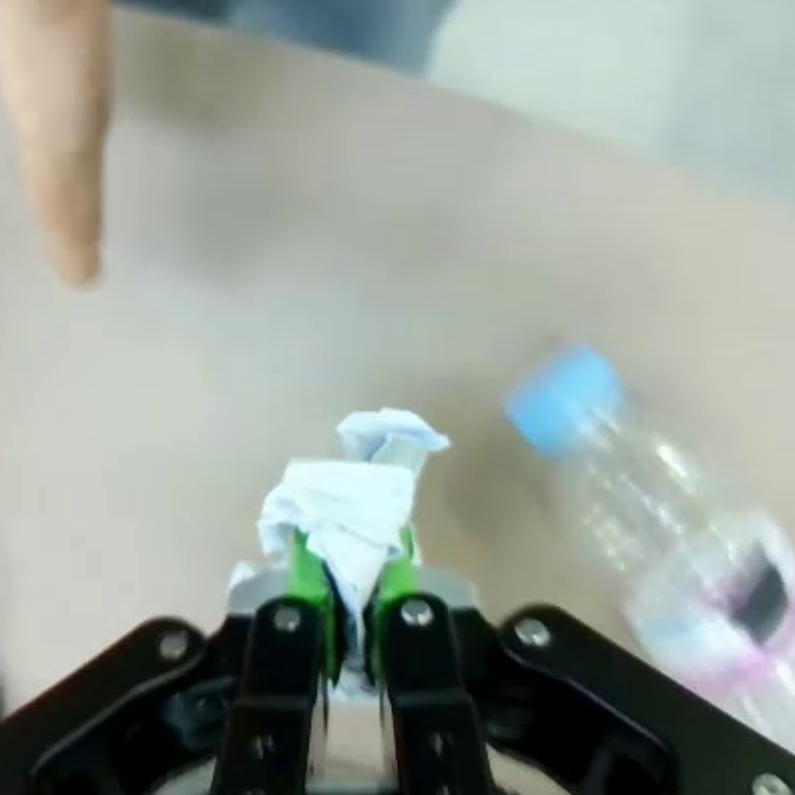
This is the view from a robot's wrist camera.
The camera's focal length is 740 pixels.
**Which side of the image, right or left, is nearer to the blue cap at [551, 406]?
(1) left (2) right**
2

**If you cut the photo vertically between the bottle at [703, 571] and the blue cap at [551, 406], would the blue cap at [551, 406] be on the left-hand piece?
(1) yes (2) no**
1

**Suppose the robot's fingers can barely span the blue cap at [551, 406]. Would they span the bottle at [703, 571]?
(1) yes (2) no**
2

